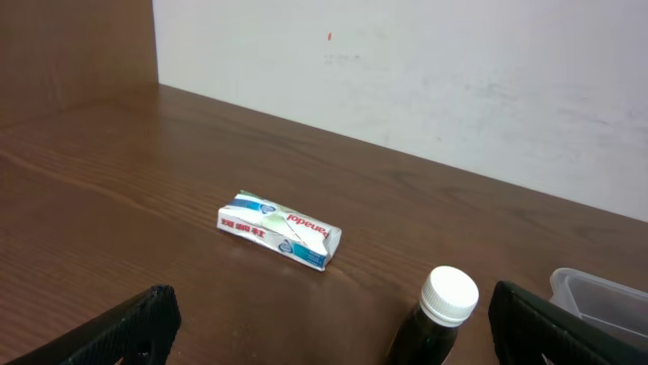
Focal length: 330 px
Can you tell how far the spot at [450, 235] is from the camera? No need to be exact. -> 16 inches.
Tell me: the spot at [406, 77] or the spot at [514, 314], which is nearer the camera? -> The spot at [514, 314].
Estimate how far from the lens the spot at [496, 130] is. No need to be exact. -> 21 inches.
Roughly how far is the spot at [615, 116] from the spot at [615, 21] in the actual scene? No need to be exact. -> 5 inches.
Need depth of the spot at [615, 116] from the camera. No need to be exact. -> 19 inches.
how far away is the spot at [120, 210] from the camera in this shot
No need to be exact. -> 14 inches.
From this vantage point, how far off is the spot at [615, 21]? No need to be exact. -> 17 inches.
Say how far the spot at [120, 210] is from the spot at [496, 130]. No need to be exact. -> 22 inches.
